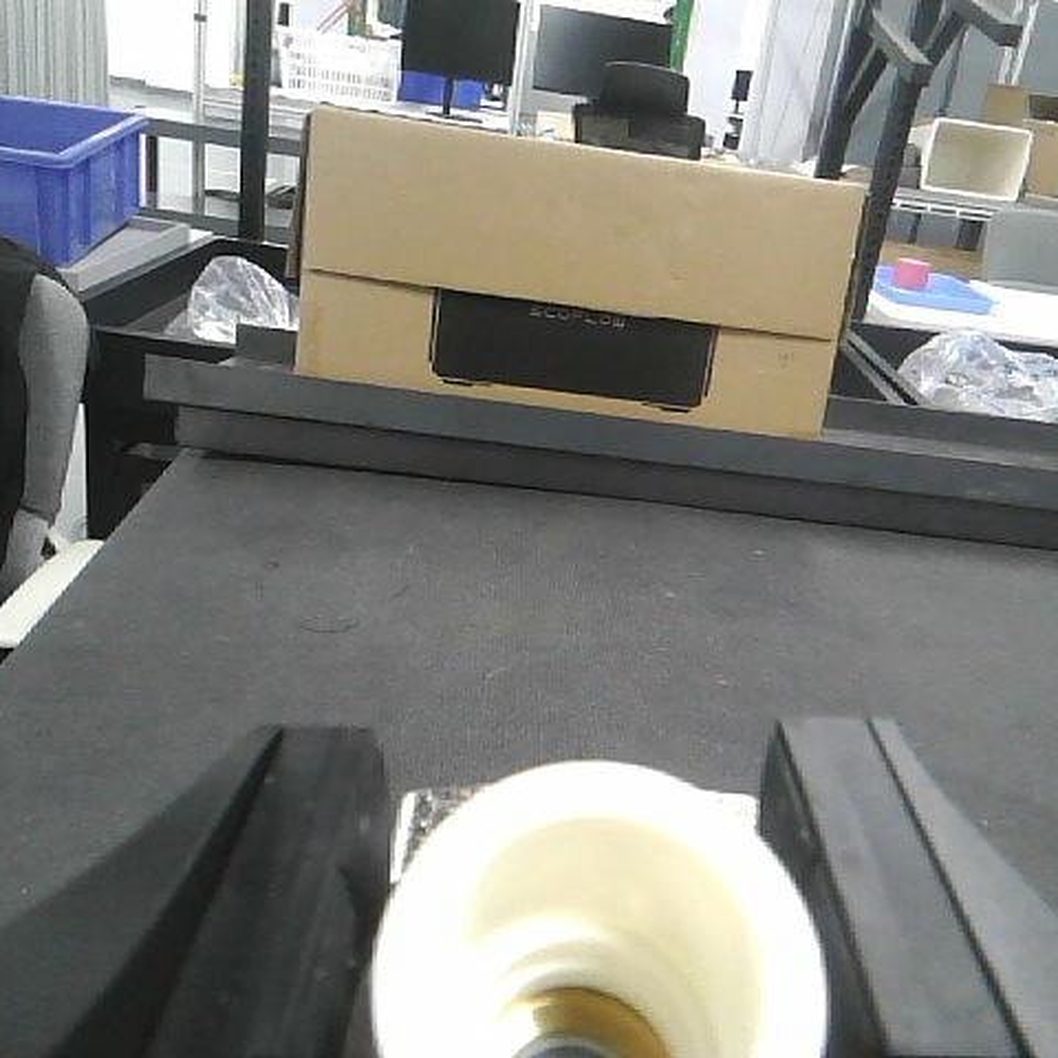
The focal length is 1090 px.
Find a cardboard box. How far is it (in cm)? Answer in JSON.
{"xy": [578, 265], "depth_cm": 89.5}
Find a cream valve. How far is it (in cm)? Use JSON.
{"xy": [600, 937], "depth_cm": 9.5}
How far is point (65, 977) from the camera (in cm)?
6.9
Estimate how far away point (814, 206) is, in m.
0.90
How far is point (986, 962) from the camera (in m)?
0.07
